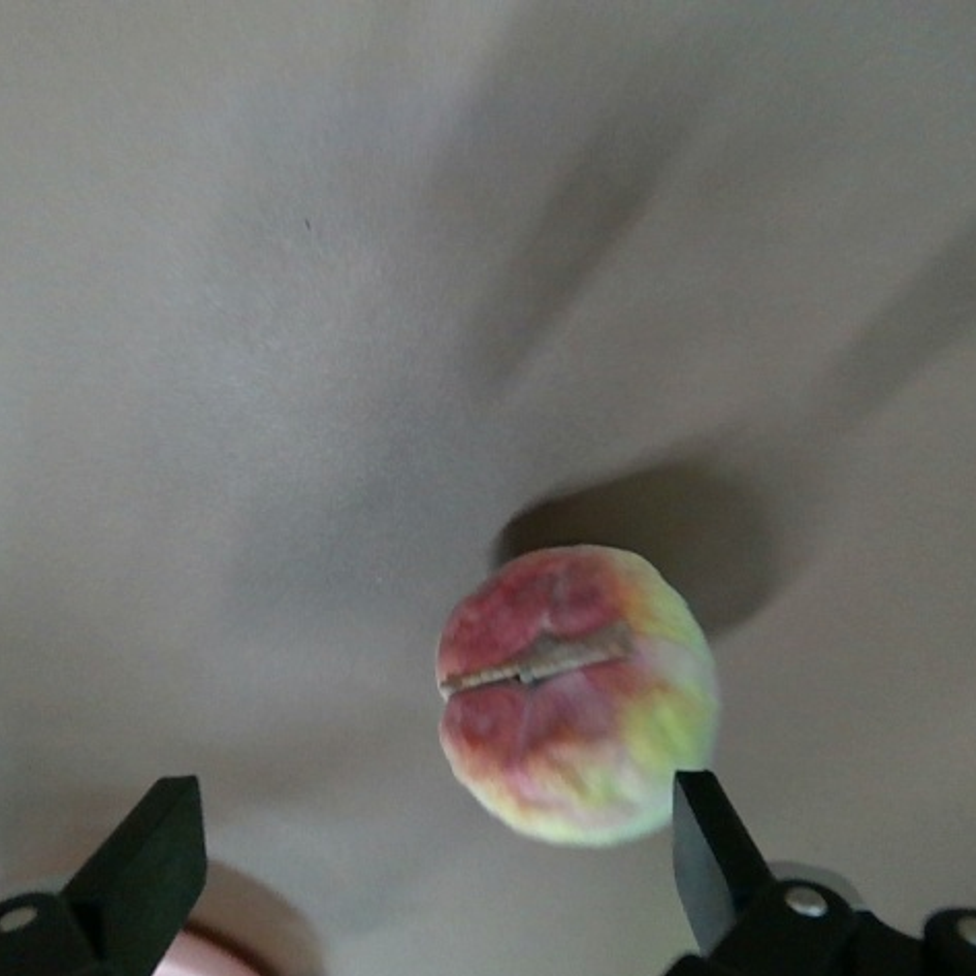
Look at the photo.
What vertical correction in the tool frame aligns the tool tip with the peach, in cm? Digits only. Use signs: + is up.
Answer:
1.7
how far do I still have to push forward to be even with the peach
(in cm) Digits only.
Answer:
2.2
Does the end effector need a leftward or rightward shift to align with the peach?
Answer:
right
